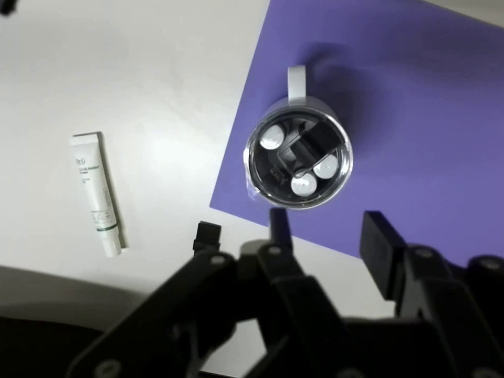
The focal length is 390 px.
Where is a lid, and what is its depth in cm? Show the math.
Location: (300, 154)
Endpoints: (250, 135), (350, 172)
Span in pixels = √((350 − 250)² + (172 − 135)²) = 107 px
True span ≈ 8.4 cm
Distance = focal length × true span / span in pixels = 390 × 8.4 / 107 = 30.6 cm
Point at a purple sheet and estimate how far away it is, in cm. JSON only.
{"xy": [444, 131], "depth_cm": 38.1}
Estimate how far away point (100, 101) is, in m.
0.41
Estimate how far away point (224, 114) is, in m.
0.40
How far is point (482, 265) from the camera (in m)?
0.12
